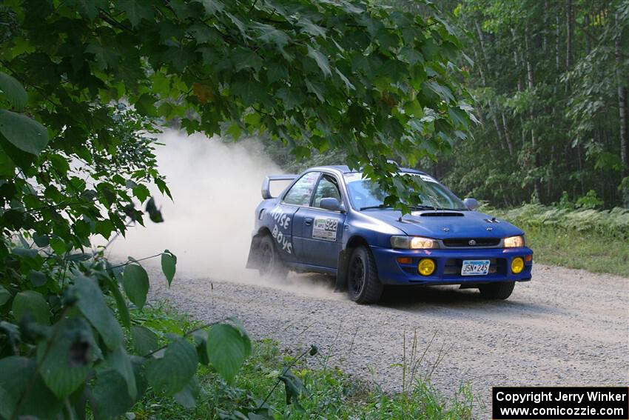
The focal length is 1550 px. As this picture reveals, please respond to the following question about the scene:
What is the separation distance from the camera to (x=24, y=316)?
2533 mm

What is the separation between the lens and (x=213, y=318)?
53.3ft

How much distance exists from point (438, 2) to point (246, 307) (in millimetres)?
36704

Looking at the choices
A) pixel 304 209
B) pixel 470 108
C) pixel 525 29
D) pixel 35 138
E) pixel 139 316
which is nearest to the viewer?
pixel 35 138

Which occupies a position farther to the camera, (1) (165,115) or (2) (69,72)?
(1) (165,115)

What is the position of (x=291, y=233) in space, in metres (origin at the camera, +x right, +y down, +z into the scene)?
(-0.34, 0.34, 22.34)

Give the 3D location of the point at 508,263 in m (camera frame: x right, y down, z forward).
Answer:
(2.33, 0.64, 18.69)

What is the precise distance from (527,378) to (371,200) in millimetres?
9047

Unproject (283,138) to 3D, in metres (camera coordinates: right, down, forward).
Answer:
(-0.16, -0.37, 8.05)

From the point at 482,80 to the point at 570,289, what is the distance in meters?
28.7

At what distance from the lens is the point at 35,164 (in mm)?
6395

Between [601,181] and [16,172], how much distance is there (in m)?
40.3

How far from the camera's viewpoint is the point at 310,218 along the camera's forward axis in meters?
21.6

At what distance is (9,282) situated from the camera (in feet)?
18.9

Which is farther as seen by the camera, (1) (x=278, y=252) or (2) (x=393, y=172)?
(1) (x=278, y=252)

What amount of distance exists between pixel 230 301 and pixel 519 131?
1253 inches

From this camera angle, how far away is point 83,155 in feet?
25.6

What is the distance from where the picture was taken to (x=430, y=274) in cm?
1803

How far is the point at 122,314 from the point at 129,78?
2.70 m

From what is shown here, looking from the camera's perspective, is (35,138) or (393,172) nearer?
(35,138)

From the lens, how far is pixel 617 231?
32406mm

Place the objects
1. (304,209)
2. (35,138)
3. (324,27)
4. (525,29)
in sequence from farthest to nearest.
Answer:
1. (525,29)
2. (304,209)
3. (324,27)
4. (35,138)

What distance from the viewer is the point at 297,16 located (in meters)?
5.84
